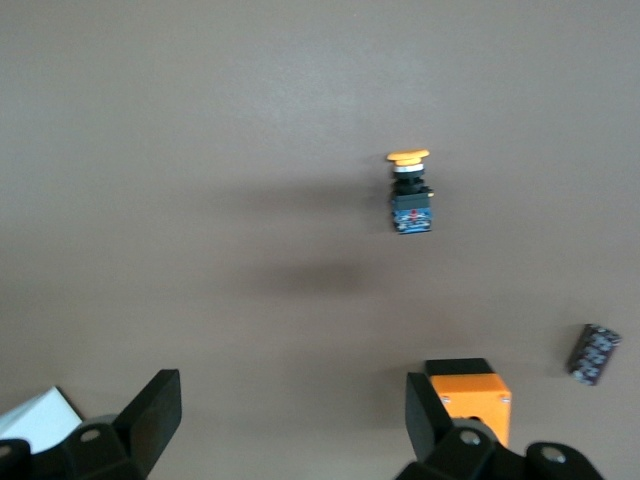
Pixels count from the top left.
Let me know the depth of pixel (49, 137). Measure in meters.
0.397 m
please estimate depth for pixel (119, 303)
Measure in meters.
0.444 m
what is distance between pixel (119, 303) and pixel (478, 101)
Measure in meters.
0.444 m
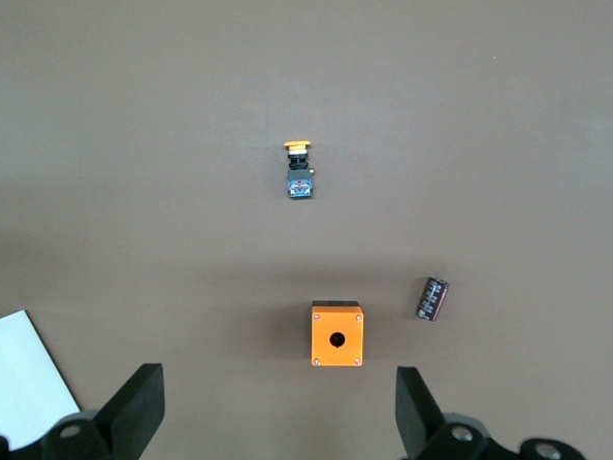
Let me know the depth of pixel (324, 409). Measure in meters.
0.640 m
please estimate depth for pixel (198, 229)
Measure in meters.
0.610 m
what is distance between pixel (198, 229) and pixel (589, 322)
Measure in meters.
0.629 m
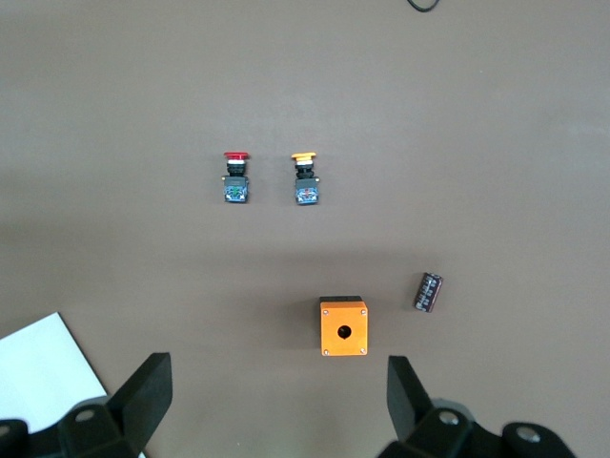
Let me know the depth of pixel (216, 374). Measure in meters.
0.650 m
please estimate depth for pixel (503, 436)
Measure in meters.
0.098 m
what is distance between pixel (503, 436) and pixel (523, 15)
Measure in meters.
0.683 m
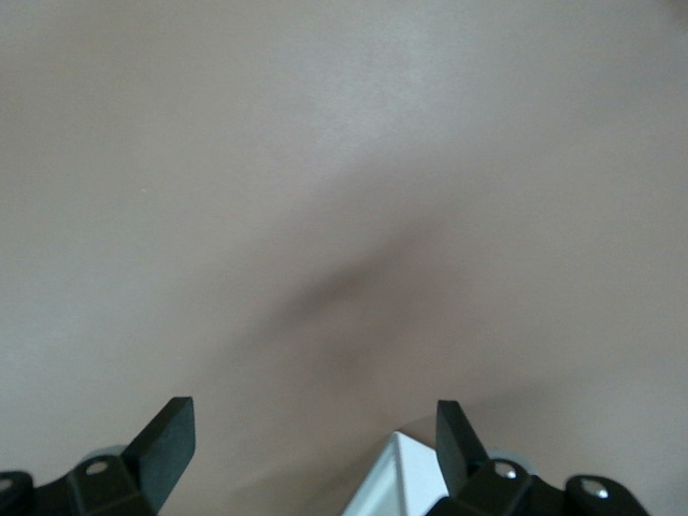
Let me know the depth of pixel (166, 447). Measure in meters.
0.127 m
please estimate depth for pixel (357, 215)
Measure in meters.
0.371 m
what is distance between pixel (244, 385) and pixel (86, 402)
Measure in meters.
0.171 m
